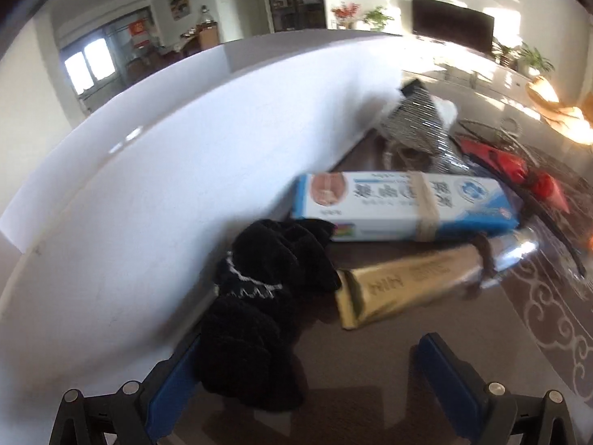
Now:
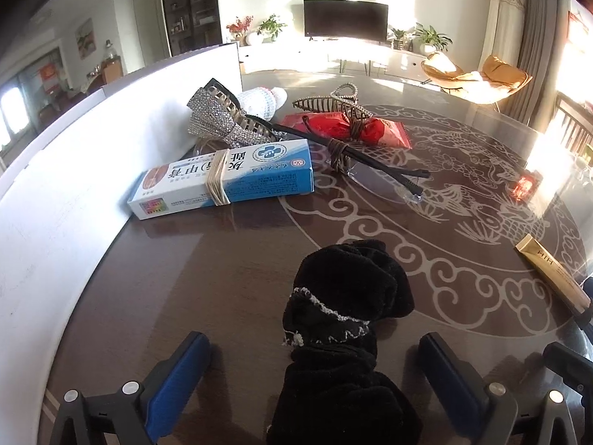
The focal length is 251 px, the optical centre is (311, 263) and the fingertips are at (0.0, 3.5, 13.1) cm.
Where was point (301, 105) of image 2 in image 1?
[467, 127]
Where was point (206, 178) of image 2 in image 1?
[419, 211]
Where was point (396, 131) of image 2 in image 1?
[558, 191]
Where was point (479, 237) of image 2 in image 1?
out of view
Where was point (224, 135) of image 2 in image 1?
[431, 154]
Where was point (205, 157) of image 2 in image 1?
[398, 177]
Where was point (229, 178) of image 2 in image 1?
[447, 218]
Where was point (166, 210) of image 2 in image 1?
[350, 237]
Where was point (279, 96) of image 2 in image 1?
[452, 112]
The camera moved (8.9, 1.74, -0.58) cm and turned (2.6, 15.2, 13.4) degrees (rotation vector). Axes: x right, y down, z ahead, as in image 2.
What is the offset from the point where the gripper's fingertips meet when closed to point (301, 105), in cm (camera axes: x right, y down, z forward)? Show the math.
In image 1: (467, 127)
Lens distortion: too large to triangulate
Depth by eye: about 26.4 cm
Right of the camera: about -1.2 cm
Down from the camera: about -19.3 cm
From the fingertips = (right, down, depth) - fingertips = (-1.2, -19.3, 26.4) - (0.0, 3.5, 13.1) = (-1.2, -22.8, 13.3) cm
Is that point where the fingertips would close? no
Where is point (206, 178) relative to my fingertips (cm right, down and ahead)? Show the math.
In image 1: (419, 211)
Lens distortion: too large to triangulate
Depth by eye: about 14.9 cm
Right of the camera: about -7.0 cm
Down from the camera: about -5.6 cm
From the fingertips = (right, down, depth) - fingertips = (-7.0, -5.6, 14.9) - (0.0, 3.5, 13.1) = (-7.0, -9.1, 1.8) cm
Is that point where the fingertips would close? no
